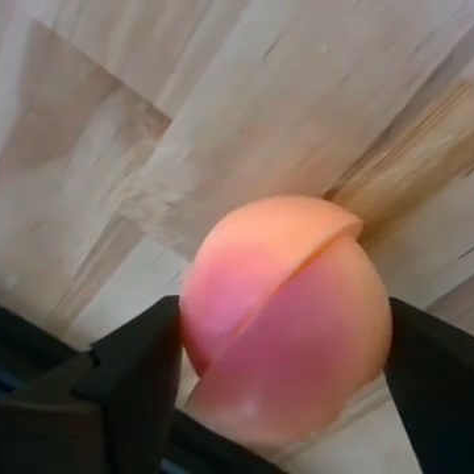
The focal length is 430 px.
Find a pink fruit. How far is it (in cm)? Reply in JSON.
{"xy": [285, 303], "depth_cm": 8.3}
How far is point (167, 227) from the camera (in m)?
0.127
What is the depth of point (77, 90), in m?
0.108
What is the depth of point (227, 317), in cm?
8.5
